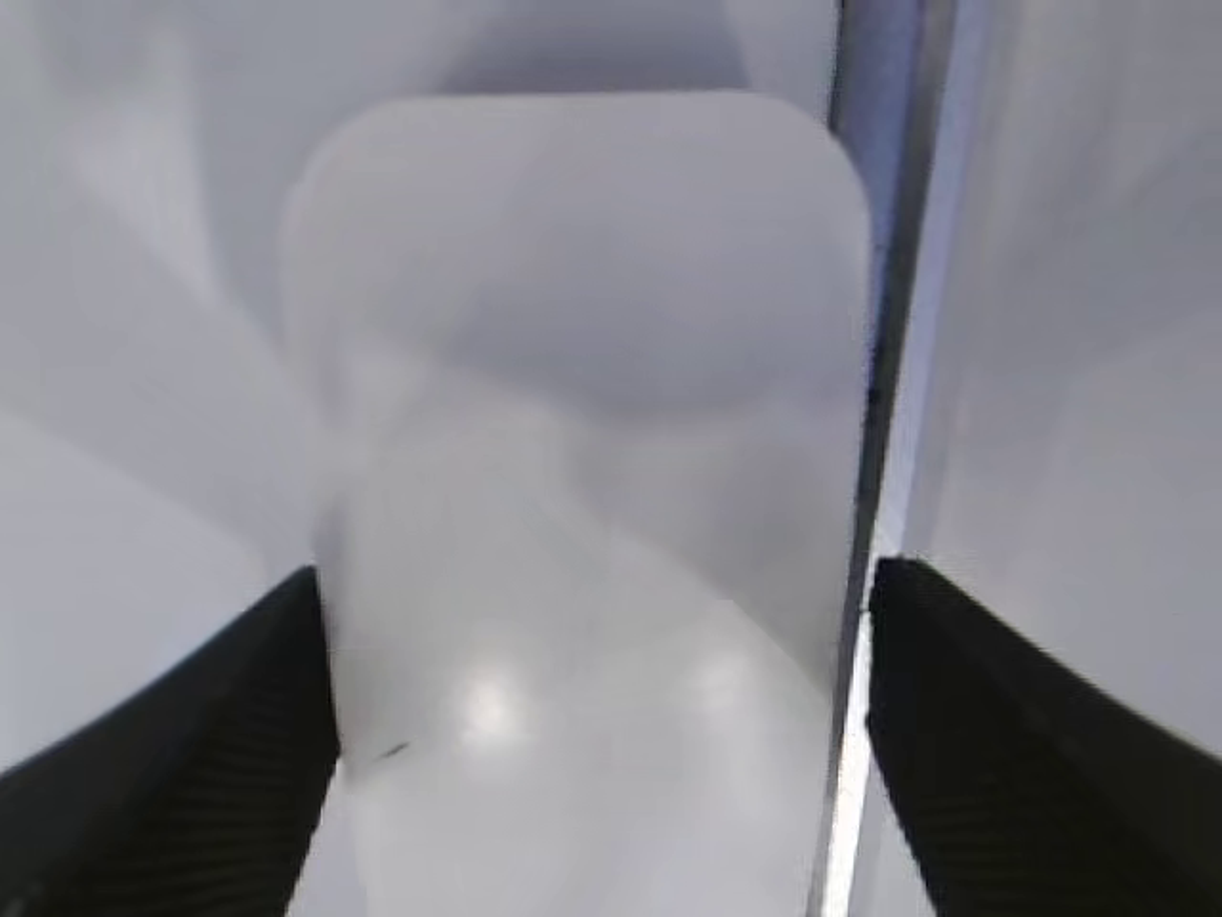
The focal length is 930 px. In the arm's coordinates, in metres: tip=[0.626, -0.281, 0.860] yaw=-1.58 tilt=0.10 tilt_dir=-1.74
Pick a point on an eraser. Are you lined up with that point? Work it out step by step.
Eraser: at (583, 480)
Where the gripper would land: (606, 620)
Error right in the image: about -0.003 m
Error up in the image: about 0.020 m
Image right, in the arm's axes = (cos(yaw), sin(yaw)) = (cos(-1.58), sin(-1.58)) = (-0.009, -1.000)
Image up, in the arm's axes = (-sin(yaw), cos(yaw)) = (1.000, -0.009)
Move = error right * image right + error up * image up = -0.003 * (-0.009, -1.000) + 0.020 * (1.000, -0.009) = (0.020, 0.003) m
Target = tip + move = (0.626, -0.281) + (0.020, 0.003) = (0.646, -0.278) m
Distance to move = sqrt(0.020^2 + 0.003^2) = 0.02022 m
Lined up (within 0.02 m)? 0.02022 >= 0.02, so no
